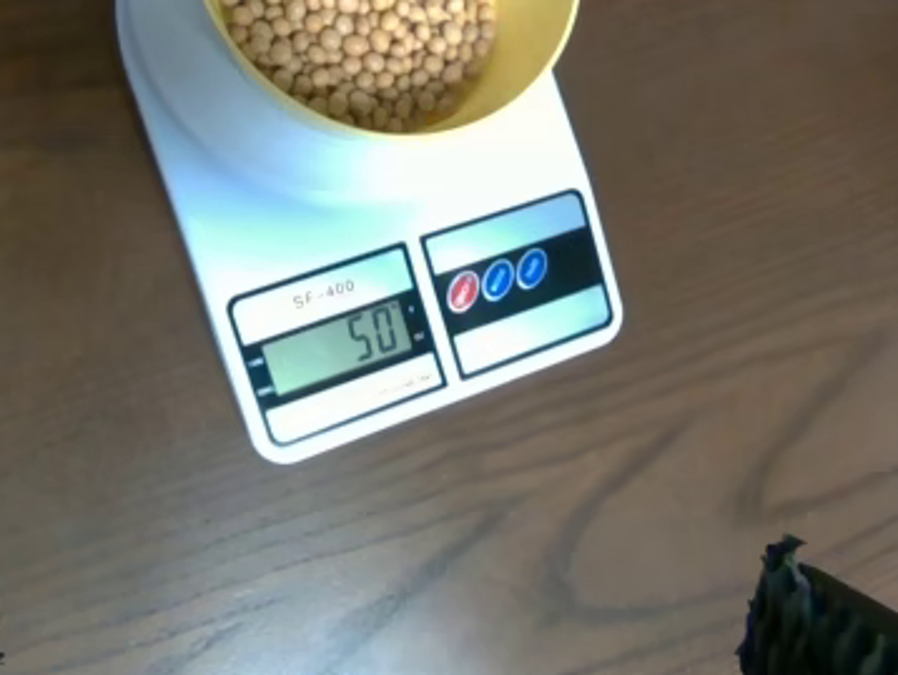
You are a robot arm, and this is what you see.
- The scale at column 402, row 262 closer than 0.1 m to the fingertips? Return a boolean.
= False
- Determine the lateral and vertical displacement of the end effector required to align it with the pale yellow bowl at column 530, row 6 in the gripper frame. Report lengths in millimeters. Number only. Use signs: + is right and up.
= +52, +48
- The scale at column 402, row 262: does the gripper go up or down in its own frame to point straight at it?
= down
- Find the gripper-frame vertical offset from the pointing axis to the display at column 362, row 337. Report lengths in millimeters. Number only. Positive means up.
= -62
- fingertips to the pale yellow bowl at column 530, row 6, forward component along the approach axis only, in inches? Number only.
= 8.4
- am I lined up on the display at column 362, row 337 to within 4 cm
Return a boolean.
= False
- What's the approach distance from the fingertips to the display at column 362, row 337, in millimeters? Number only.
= 190
